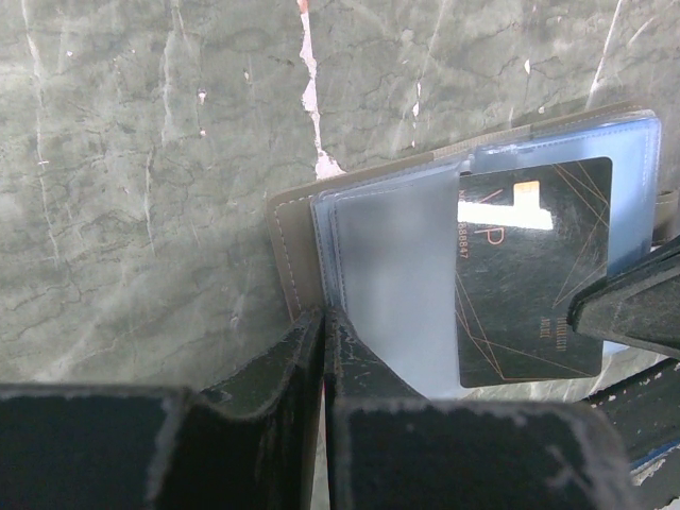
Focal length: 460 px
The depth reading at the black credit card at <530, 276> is 0.163 metres.
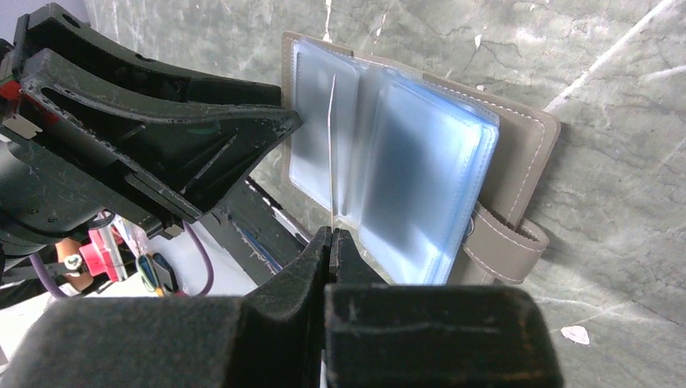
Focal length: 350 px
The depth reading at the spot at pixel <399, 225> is 0.167 metres.
